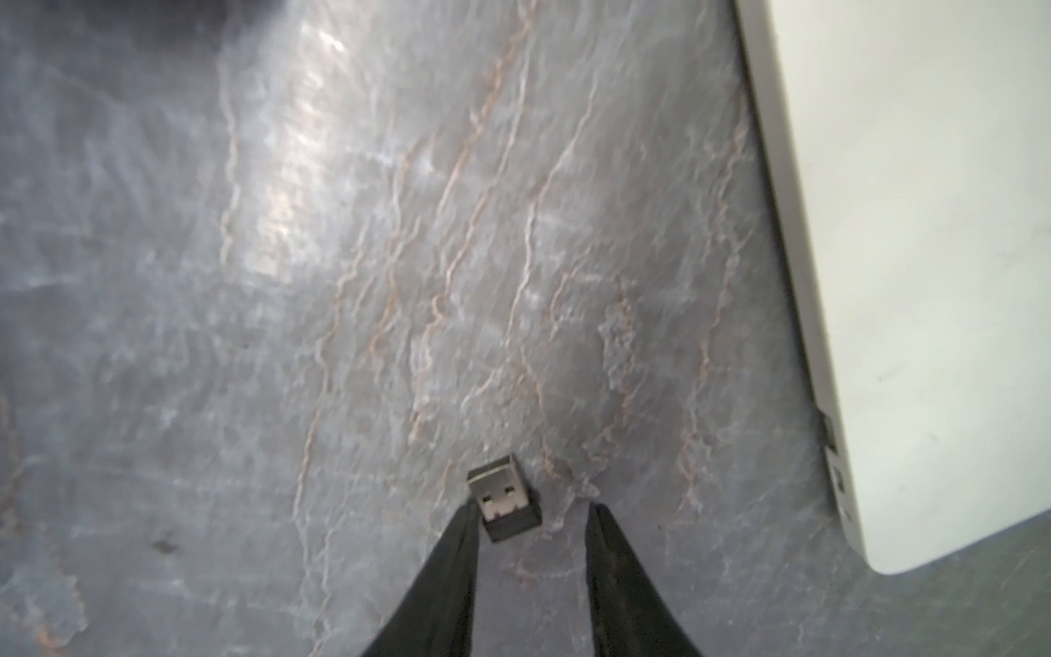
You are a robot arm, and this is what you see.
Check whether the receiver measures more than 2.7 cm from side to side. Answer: no
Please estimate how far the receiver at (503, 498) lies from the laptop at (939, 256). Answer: 10.5 cm
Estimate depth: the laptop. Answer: 7.2 cm
